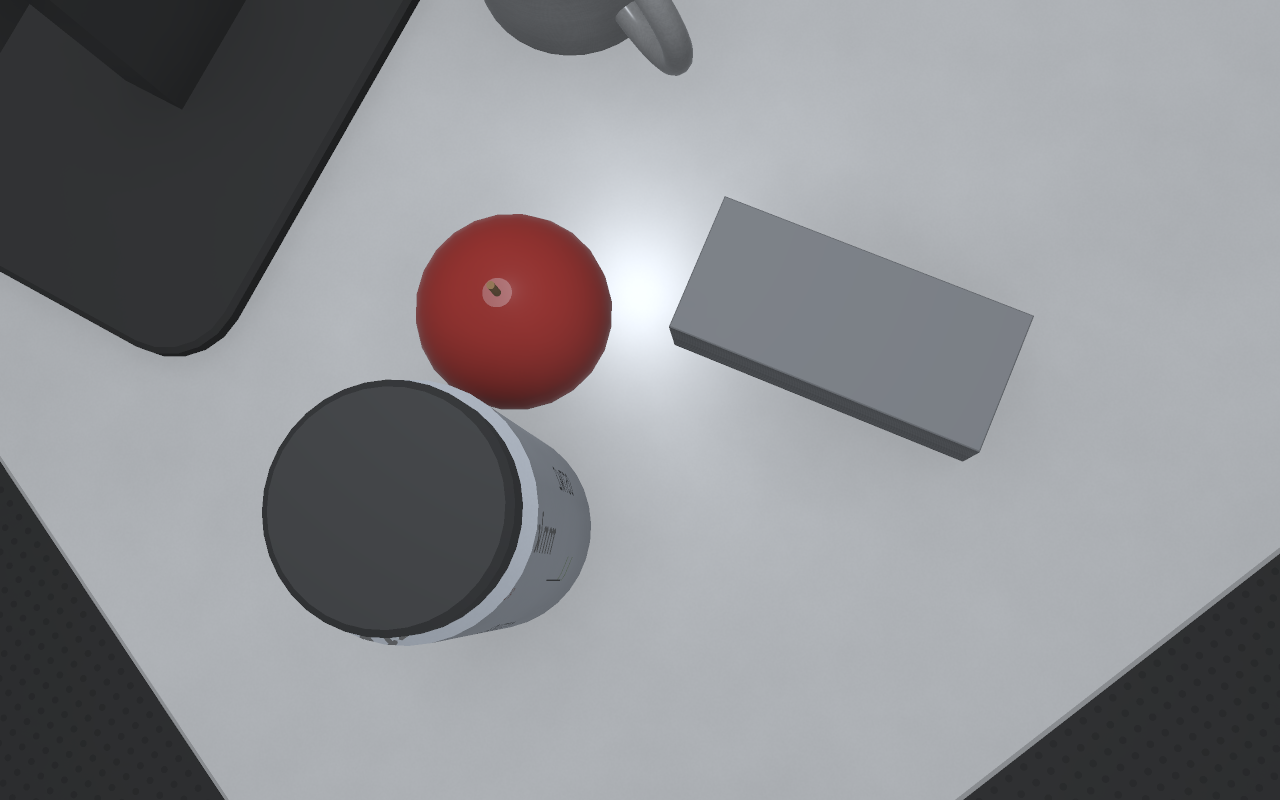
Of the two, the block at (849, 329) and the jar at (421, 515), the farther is the block.
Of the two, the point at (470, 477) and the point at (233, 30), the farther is the point at (233, 30).
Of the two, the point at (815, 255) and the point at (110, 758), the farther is the point at (110, 758).
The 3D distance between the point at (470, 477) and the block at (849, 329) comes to 0.153 m.
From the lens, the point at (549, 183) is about 0.463 m away.
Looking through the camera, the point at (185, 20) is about 0.444 m away.
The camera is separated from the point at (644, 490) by 0.445 m.
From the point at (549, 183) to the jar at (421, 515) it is 0.186 m.
